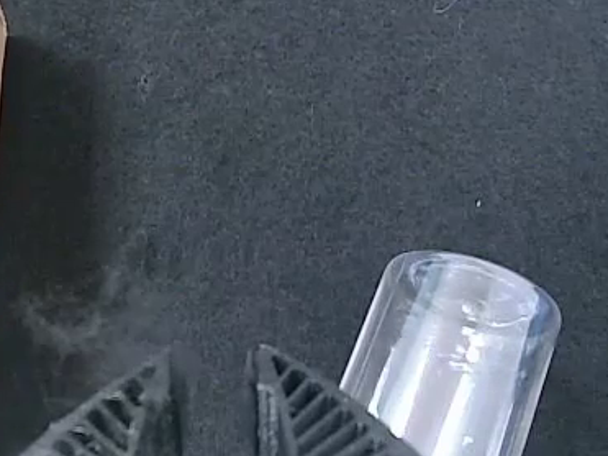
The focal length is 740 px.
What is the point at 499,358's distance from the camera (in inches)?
6.57

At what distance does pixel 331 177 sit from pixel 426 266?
0.172ft

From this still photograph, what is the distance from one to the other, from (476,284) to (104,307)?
0.320ft

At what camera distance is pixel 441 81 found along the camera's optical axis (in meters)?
0.233

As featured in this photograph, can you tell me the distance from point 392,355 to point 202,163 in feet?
0.274

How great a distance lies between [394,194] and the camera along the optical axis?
216mm

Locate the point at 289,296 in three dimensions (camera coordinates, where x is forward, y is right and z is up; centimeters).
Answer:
(20.2, -0.4, -1.9)

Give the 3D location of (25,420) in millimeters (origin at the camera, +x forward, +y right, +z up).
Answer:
(183, -71, -49)

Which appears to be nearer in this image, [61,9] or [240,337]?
[240,337]

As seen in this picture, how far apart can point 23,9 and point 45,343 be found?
11.2cm

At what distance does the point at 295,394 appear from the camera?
114 millimetres

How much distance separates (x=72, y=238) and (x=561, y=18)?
6.53 inches

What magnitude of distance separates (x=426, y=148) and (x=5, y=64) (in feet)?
0.429

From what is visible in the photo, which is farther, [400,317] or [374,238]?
[374,238]

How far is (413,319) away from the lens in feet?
0.567

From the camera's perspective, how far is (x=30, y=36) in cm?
23.3

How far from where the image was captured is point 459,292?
16.9 cm

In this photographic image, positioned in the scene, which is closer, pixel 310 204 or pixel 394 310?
pixel 394 310

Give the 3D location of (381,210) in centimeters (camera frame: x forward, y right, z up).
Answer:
(21.4, 2.2, 0.5)

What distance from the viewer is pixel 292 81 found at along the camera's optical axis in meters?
0.231

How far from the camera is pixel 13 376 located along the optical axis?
0.188 meters
